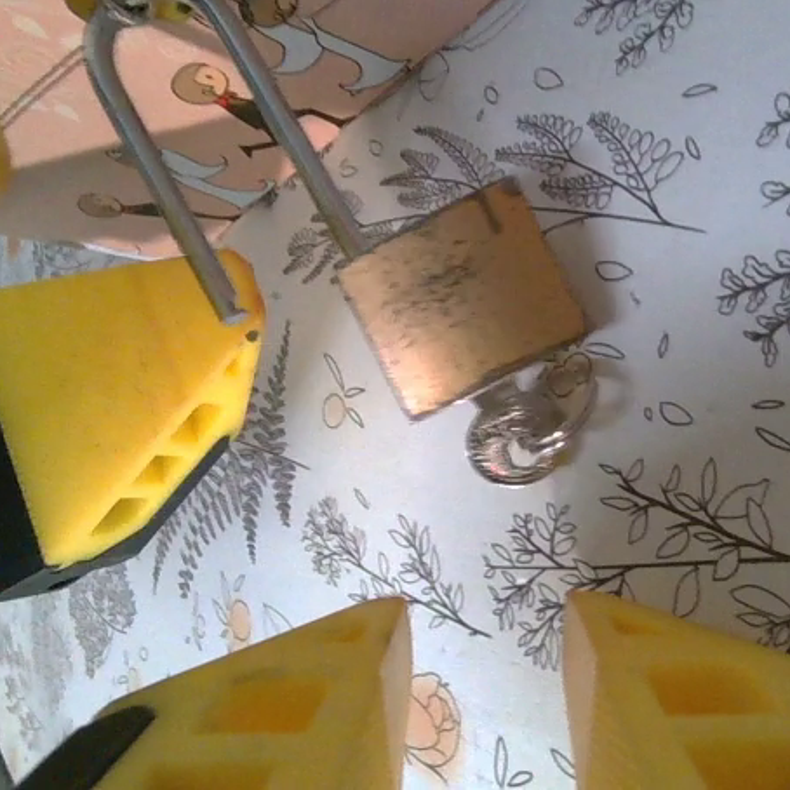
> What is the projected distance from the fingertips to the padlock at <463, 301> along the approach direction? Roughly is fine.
That'd be 0.03 m.
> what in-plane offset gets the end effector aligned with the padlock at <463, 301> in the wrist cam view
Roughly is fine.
Move the gripper 0.00 m to the left and 0.04 m up.
